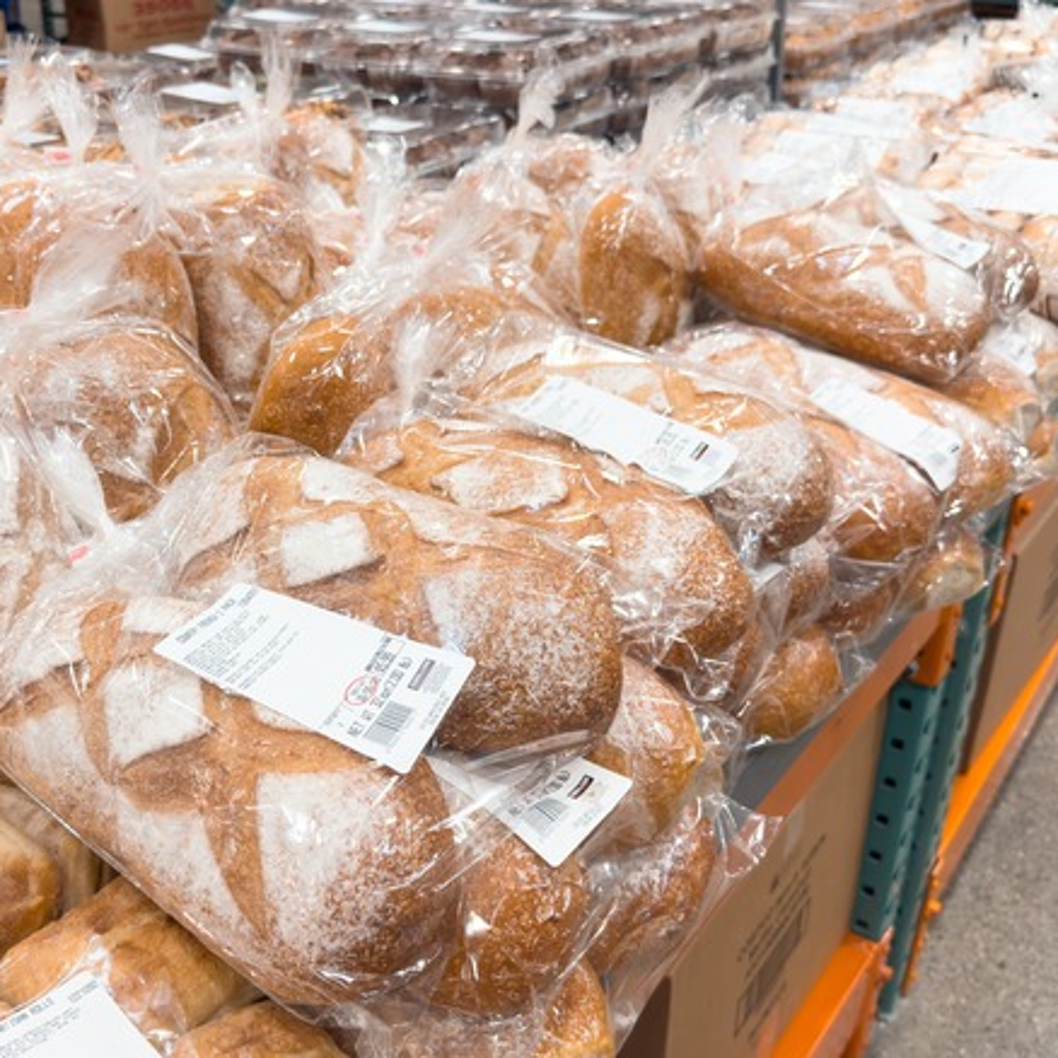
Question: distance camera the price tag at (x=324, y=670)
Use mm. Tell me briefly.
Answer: It's 839 millimetres away.

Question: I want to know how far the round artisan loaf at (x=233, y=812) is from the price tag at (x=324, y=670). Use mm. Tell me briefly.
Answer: Roughly 87 millimetres in a straight line.

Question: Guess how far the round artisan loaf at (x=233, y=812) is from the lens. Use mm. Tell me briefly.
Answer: 815 millimetres from the camera.

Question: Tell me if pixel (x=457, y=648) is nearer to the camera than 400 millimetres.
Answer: No

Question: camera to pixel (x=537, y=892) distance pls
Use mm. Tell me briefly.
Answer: The depth is 850 millimetres.

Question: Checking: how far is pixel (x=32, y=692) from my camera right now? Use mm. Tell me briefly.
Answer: Looks like 902 millimetres.

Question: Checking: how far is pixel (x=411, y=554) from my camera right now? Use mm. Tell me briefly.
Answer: That's 906 millimetres.

